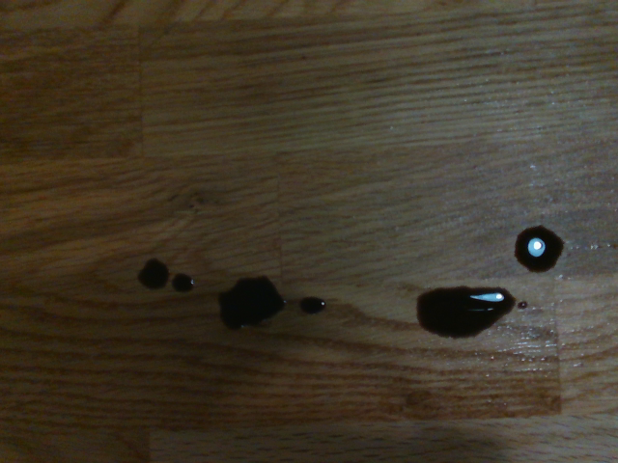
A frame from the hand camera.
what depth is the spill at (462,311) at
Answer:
Close to 205 millimetres.
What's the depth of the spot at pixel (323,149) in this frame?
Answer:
Roughly 207 millimetres from the viewpoint.
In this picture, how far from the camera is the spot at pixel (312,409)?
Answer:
I'd estimate 203 millimetres.
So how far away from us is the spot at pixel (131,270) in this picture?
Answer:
Close to 206 millimetres.
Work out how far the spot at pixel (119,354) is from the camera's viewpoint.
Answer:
The camera is 204 millimetres from the spot at pixel (119,354).
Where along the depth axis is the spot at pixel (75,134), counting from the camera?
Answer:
208 millimetres, roughly.
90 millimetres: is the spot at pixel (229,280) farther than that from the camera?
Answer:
Yes.
